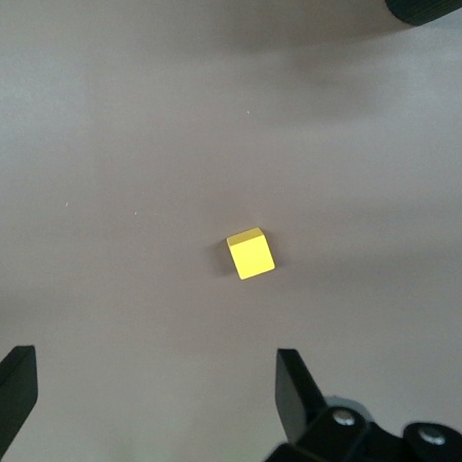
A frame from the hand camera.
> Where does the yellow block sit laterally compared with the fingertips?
10.0 centimetres right.
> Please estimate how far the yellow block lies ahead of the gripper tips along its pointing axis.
Roughly 37.8 centimetres.
